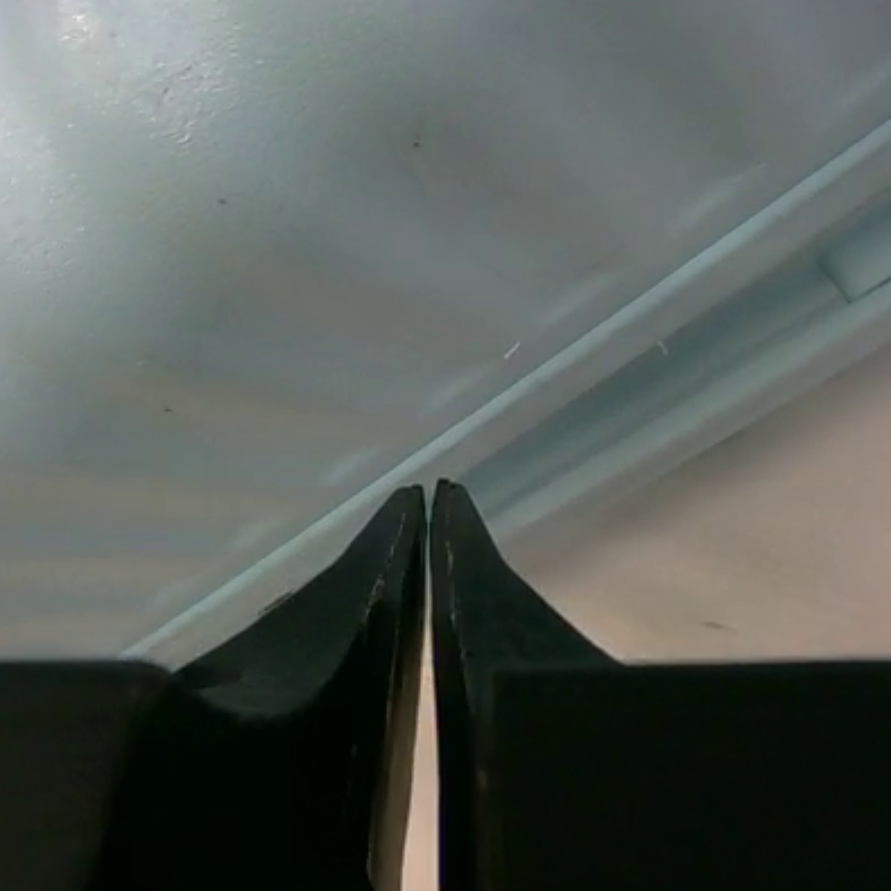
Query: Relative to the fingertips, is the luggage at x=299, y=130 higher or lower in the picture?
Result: higher
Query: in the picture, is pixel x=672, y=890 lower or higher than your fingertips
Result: lower
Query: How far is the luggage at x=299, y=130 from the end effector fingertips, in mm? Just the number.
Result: 63
